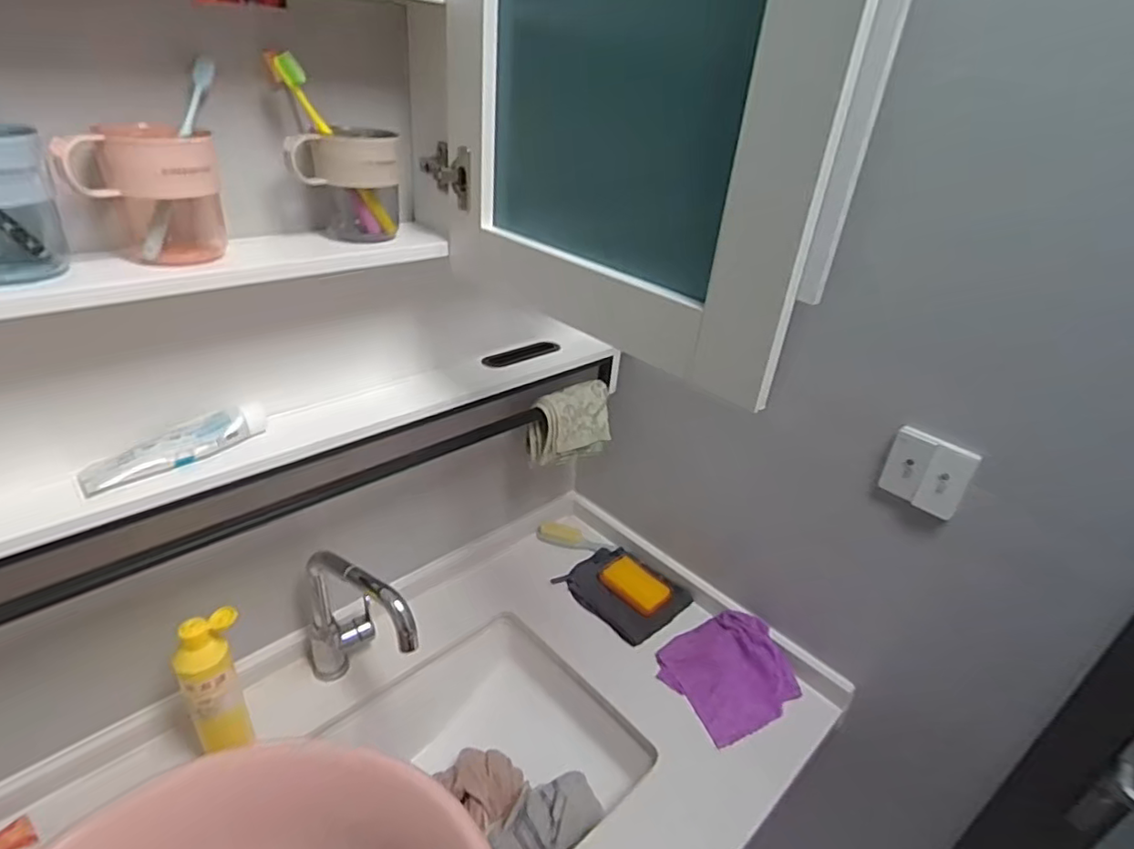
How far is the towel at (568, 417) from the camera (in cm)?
96.1
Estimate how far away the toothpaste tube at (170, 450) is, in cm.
60.6
